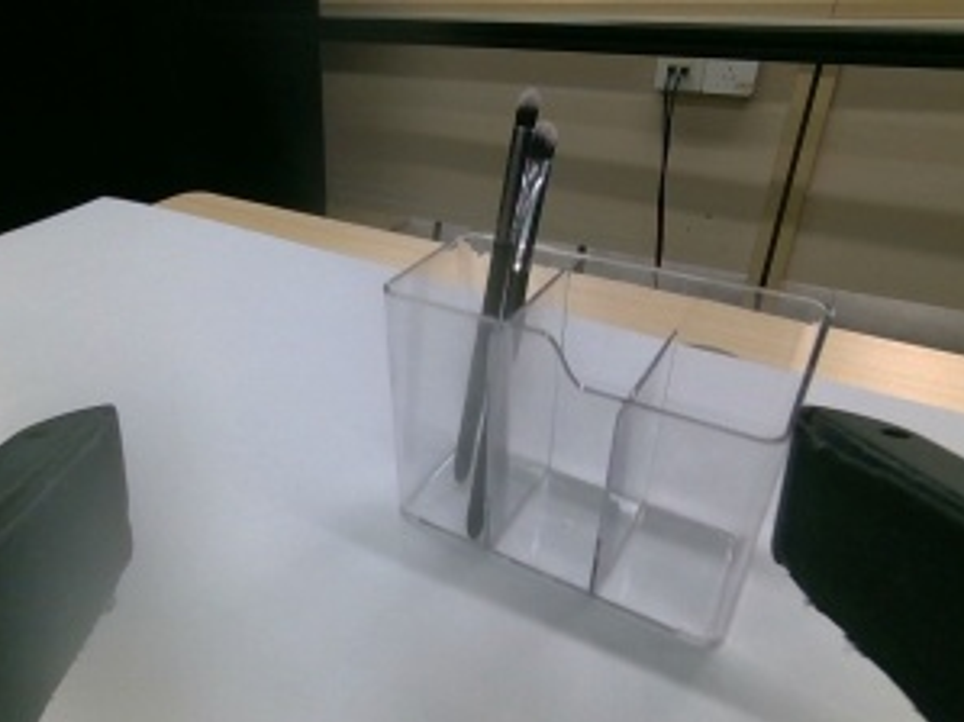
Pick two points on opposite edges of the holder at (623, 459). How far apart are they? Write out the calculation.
Actual size ≈ 11.4 cm
Edges: (526, 567), (620, 261)
Size in pixels = sqrt((620 - 526)^2 + (567 - 261)^2) = 320 px
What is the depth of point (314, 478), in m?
0.307
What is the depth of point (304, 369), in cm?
38.5
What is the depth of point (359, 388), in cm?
36.6
